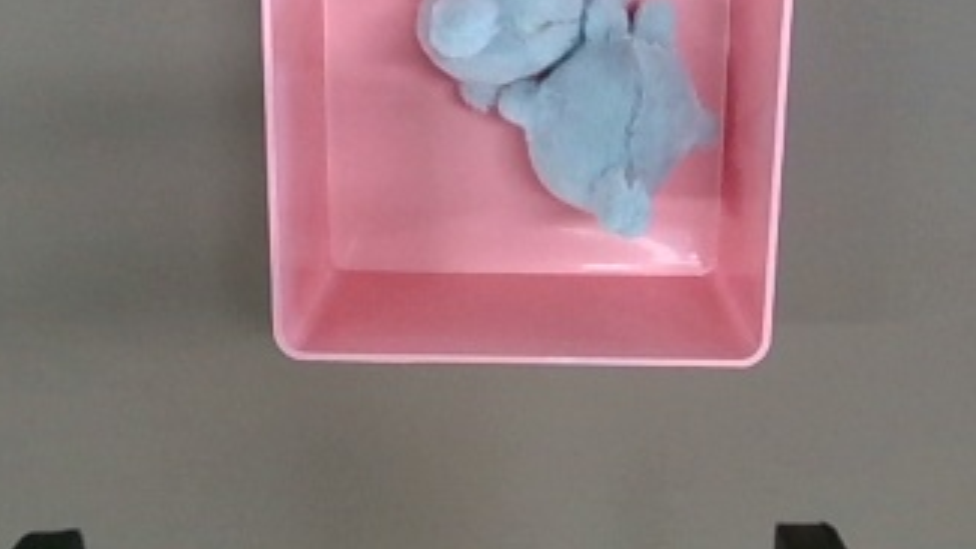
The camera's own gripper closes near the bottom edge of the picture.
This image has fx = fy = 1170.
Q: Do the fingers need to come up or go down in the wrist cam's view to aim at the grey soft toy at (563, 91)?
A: up
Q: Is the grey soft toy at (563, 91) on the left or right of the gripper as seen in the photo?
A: right
